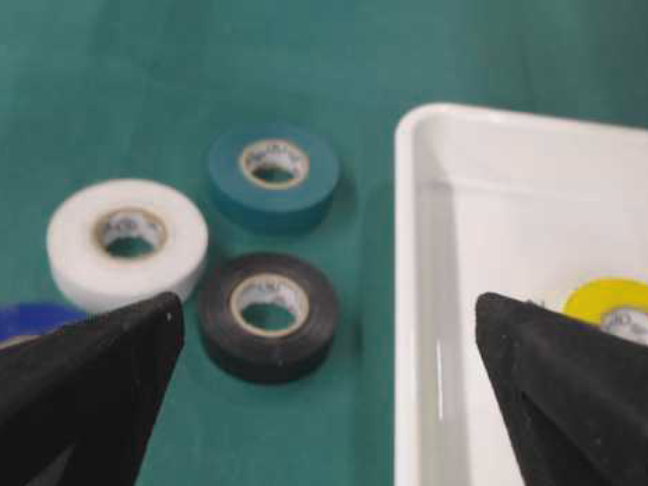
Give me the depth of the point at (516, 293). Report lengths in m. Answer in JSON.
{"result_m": 0.471}
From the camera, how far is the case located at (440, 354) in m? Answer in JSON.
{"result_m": 0.438}
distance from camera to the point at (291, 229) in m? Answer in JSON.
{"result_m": 0.465}
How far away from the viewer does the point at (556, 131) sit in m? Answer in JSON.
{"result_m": 0.497}
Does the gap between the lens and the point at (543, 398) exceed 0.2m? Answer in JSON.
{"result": false}
